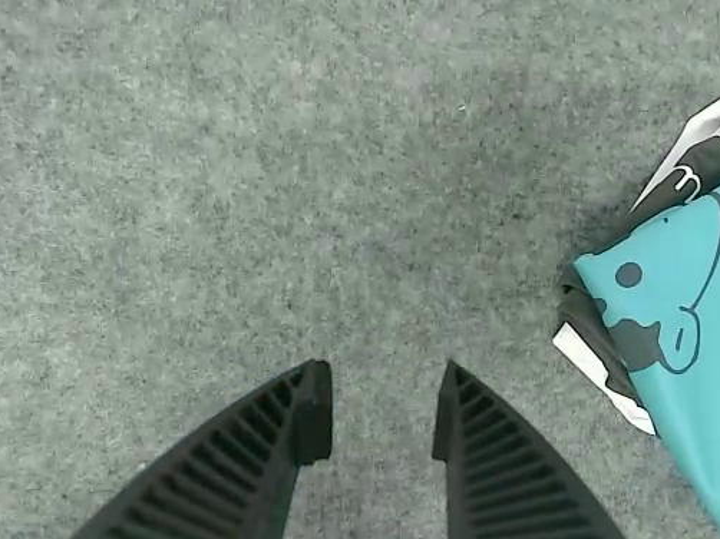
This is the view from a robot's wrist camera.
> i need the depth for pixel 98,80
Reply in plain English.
About 10.5 inches.
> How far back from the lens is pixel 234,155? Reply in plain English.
It's roughly 10.9 inches from the lens.
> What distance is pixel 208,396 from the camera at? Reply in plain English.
Close to 10.7 inches.
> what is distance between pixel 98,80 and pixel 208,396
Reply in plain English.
Looks like 5.4 inches.
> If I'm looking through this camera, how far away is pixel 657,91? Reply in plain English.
That's 12.2 inches.
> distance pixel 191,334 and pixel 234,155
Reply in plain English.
I'd say 3.1 inches.
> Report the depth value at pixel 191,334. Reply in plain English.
I'd estimate 10.7 inches.
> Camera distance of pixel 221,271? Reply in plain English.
Somewhere near 10.8 inches.
